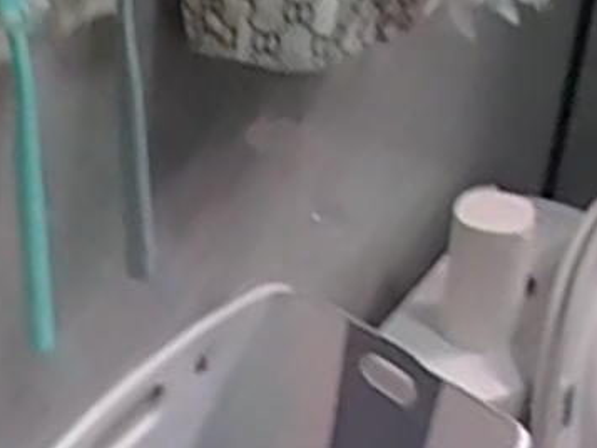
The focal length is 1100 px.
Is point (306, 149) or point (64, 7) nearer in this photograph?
point (64, 7)

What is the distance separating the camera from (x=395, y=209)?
1.122 m

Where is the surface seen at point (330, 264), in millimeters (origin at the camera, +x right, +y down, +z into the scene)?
(31, 40, 1069)

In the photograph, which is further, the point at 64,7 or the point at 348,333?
the point at 348,333

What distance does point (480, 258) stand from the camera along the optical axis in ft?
3.156

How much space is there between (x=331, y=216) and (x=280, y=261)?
0.162 m

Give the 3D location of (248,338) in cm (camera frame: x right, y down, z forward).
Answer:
(-3.7, 8.4, 80.7)

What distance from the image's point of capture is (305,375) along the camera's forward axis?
0.841 metres

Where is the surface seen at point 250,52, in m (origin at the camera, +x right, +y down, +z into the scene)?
(-0.026, -0.093, 0.595)

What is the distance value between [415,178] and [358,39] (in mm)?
498

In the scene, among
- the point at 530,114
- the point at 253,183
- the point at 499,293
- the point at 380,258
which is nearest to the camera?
the point at 253,183

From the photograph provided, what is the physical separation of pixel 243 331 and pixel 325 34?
288 mm

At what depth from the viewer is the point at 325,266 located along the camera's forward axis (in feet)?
3.485

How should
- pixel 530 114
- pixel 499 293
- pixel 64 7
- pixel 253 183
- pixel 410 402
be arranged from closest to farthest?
pixel 64 7, pixel 410 402, pixel 253 183, pixel 499 293, pixel 530 114

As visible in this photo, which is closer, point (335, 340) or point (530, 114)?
point (335, 340)

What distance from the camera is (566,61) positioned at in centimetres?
136.6

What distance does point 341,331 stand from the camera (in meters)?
0.810

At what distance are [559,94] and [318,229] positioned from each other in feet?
1.445

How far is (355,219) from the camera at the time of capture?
1.100 metres

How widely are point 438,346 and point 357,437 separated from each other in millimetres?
154

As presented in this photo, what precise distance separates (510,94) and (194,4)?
2.255ft

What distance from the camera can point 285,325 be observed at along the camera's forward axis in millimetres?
815

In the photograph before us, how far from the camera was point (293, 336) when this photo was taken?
2.691ft
